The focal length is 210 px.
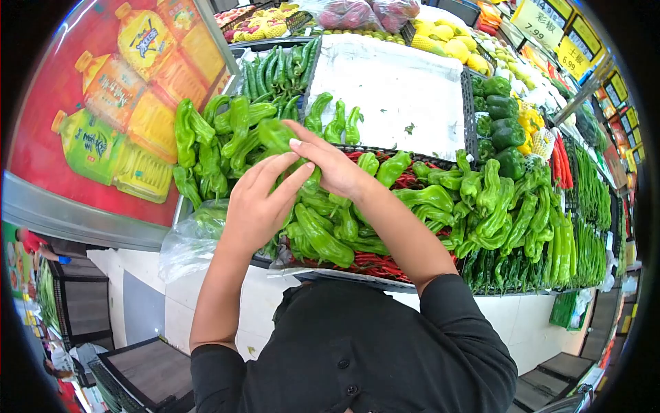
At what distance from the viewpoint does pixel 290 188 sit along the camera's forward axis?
244mm

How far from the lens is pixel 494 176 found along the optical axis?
35.4cm

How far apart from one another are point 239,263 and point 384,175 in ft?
1.099

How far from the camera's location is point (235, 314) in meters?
0.313

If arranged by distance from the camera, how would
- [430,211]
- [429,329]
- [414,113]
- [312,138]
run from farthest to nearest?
[414,113], [430,211], [312,138], [429,329]

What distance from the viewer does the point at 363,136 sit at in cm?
60.4

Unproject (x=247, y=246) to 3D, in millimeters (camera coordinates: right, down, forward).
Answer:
(-105, 44, 262)

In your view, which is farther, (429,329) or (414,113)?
(414,113)

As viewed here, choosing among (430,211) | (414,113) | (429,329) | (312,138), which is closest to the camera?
(429,329)

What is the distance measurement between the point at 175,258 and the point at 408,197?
0.491 metres

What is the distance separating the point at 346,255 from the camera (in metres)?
0.482

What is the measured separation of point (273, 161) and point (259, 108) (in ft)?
1.035

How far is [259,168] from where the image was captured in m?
0.244

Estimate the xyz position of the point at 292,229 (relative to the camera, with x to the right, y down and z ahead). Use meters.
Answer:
(-0.079, 0.039, 0.479)

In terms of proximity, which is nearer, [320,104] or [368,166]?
[368,166]

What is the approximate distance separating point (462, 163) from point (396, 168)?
174 millimetres

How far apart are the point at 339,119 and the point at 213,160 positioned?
1.217 feet

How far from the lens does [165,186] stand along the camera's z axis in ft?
1.231

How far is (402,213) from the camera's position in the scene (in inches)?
11.82

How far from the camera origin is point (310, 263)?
1.933 feet

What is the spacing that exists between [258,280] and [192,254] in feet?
3.765

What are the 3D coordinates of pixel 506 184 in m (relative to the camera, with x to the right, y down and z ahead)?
(0.426, -0.067, 0.368)

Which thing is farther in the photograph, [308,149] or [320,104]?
[320,104]
